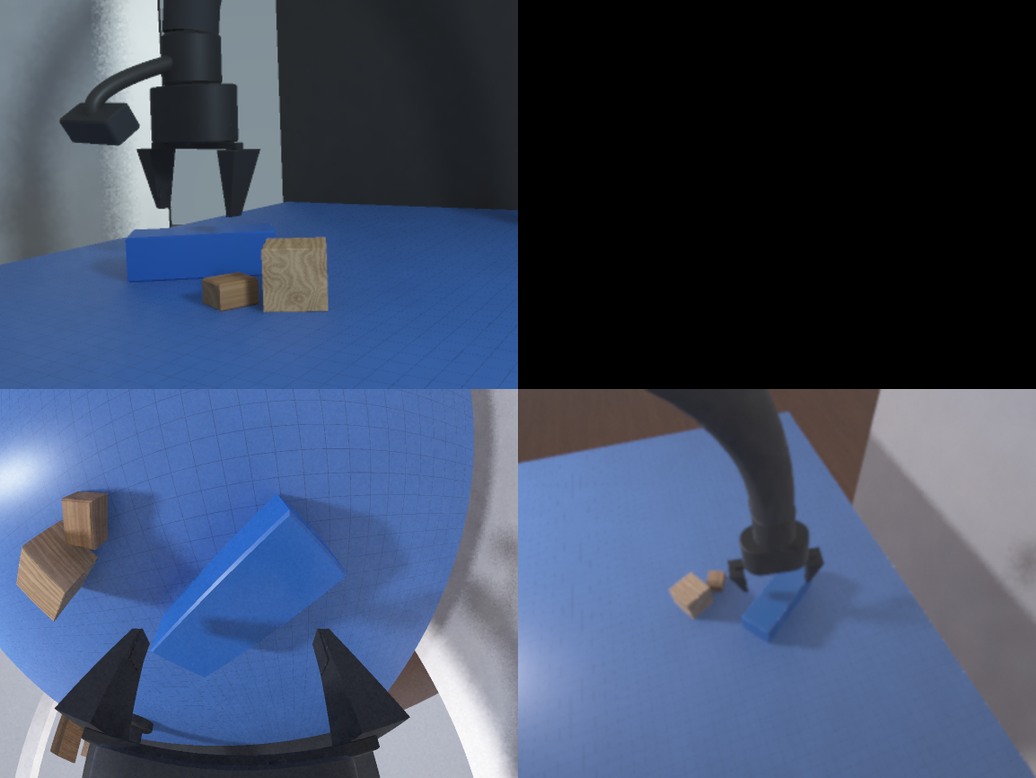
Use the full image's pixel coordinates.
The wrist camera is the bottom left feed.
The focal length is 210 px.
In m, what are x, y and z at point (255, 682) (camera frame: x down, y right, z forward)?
(0.118, -0.004, 0.238)

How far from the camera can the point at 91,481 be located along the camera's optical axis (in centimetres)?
9.9

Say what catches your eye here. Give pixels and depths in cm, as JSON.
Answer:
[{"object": "block", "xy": [248, 590], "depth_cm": 10.9}, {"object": "cube", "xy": [53, 569], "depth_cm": 9.1}]

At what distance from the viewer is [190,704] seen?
0.902 ft

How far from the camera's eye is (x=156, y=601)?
15.9 centimetres

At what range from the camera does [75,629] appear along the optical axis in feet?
0.576

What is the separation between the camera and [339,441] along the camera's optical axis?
101 millimetres

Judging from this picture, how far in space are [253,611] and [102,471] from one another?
13.2cm

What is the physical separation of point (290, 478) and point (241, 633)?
0.097 metres

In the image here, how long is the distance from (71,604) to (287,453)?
0.758 ft

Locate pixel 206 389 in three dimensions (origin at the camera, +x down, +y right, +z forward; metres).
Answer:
(-0.105, -0.028, 0.080)

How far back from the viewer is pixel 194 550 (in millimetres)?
137

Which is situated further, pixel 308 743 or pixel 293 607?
pixel 308 743

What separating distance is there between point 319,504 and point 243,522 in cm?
4.9

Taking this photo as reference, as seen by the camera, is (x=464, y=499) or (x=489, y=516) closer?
(x=464, y=499)

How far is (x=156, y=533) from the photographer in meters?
0.127

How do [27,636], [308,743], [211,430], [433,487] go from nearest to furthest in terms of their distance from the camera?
[211,430] → [433,487] → [27,636] → [308,743]

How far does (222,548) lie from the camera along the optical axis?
138 millimetres
